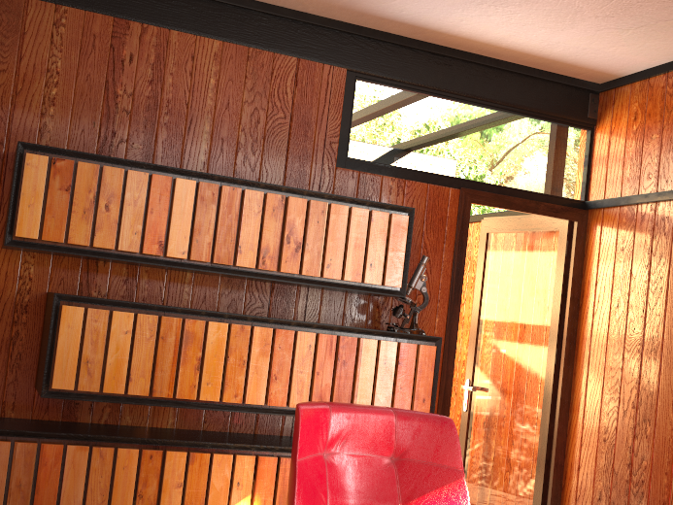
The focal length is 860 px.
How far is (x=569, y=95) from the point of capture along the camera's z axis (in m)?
4.45

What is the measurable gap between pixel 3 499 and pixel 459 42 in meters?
2.79

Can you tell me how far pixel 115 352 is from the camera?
321 centimetres

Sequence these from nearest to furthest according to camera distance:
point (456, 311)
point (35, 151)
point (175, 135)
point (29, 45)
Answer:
point (35, 151), point (29, 45), point (175, 135), point (456, 311)

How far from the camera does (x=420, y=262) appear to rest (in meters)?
3.86

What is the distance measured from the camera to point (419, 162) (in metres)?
4.13

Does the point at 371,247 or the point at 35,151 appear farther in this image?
the point at 371,247

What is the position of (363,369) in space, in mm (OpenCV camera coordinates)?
(113, 490, 3611)

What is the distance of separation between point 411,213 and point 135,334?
1.29 metres

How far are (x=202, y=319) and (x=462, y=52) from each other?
1.85 m

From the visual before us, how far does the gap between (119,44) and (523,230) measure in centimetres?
238

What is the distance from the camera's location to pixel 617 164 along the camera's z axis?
4.32 meters

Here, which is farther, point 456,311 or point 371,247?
point 456,311

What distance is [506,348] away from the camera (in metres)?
4.76

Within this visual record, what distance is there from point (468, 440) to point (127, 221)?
2.55 metres

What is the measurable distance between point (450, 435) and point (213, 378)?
1.03 metres

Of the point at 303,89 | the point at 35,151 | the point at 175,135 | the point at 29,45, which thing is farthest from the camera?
the point at 303,89

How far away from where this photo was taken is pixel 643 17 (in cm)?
357

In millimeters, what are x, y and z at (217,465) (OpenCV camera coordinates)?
(-469, 838, 3351)

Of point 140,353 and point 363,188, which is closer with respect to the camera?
point 140,353

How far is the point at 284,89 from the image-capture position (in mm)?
3849

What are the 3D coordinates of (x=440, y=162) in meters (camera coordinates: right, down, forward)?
(0.50, -0.43, 4.18)

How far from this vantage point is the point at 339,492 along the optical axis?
8.88 feet
